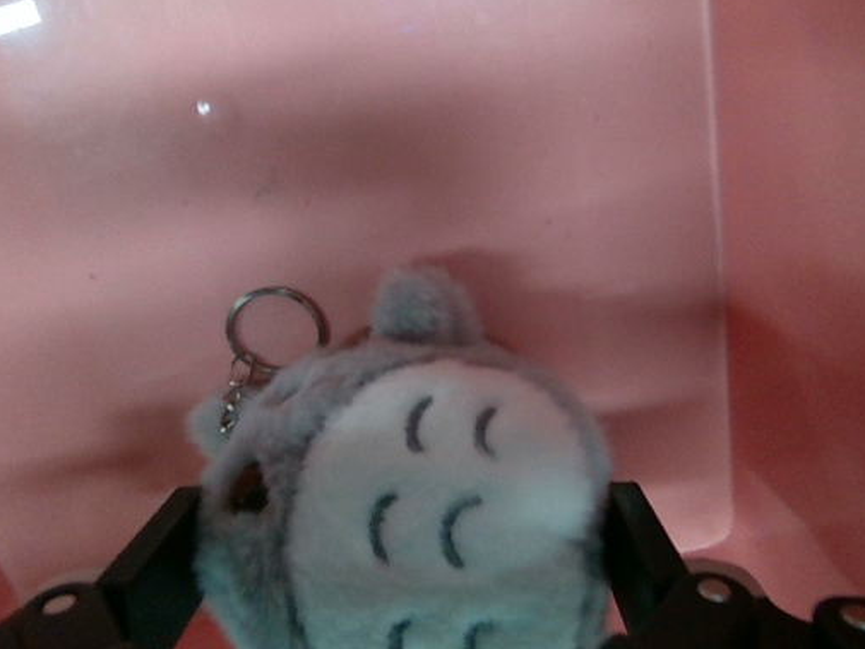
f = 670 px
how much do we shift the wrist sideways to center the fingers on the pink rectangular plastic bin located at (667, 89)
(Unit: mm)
right 58
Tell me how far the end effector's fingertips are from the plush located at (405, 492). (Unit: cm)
5
